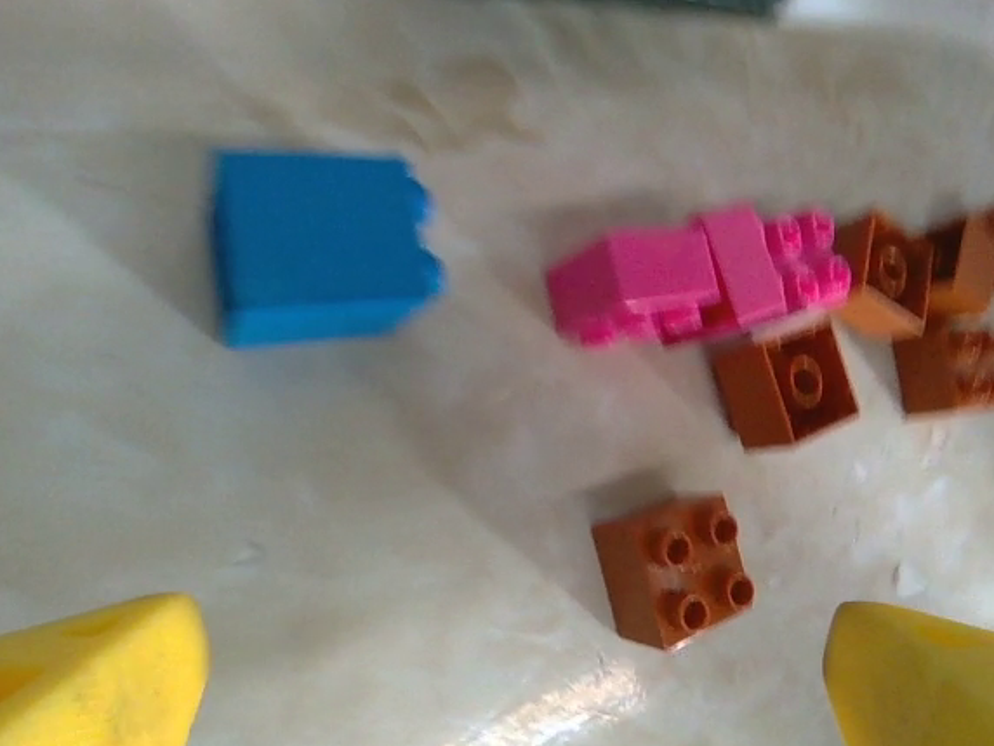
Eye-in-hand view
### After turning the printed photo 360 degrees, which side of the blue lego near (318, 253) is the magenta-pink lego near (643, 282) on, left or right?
Right.

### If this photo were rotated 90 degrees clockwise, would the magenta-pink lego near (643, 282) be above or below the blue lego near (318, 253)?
Below.

